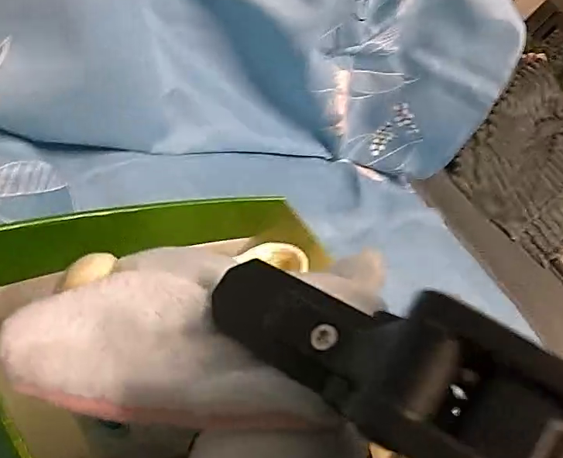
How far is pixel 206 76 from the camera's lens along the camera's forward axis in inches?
16.24

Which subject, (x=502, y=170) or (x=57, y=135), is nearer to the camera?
(x=57, y=135)

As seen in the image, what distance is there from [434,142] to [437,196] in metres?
0.283

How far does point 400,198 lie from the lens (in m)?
0.660

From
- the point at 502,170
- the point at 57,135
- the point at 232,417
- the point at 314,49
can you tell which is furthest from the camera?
the point at 502,170

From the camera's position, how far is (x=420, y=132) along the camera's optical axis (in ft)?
2.048

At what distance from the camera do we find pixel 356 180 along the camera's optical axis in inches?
23.20

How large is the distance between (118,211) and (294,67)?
301mm

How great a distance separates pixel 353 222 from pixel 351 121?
0.548 feet

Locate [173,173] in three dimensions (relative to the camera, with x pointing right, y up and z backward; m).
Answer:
(-0.087, 0.047, -0.379)

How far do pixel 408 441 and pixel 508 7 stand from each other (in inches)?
24.09

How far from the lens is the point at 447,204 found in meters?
0.908

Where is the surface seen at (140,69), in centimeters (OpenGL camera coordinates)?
(-9.9, 11.8, -31.8)

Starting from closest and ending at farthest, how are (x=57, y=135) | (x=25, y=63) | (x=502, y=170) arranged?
(x=25, y=63)
(x=57, y=135)
(x=502, y=170)

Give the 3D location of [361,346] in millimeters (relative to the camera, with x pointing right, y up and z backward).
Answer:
(13, -19, -75)

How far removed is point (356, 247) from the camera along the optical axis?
455 millimetres

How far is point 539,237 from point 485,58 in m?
0.730

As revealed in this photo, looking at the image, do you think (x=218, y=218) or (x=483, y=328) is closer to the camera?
(x=483, y=328)

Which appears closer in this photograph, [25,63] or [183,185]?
[25,63]

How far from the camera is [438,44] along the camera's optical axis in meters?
0.539

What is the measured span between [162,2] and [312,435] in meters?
0.362

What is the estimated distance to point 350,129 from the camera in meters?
0.600

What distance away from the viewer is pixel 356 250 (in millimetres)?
452
